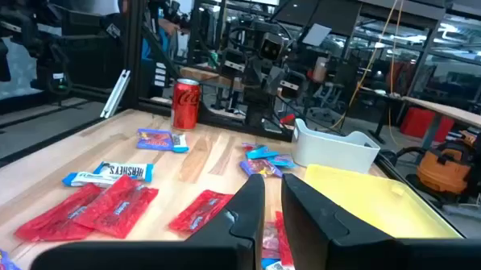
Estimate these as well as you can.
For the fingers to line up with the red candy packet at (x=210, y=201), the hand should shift eight centimetres to the left.
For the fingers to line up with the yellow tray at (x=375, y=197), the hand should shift twenty-one centimetres to the right.
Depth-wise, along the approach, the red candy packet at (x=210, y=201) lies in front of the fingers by twenty-five centimetres.
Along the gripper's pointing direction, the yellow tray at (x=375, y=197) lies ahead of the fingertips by thirty-one centimetres.
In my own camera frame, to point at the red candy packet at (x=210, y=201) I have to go down.
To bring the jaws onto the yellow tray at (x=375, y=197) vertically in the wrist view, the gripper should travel twenty centimetres down.
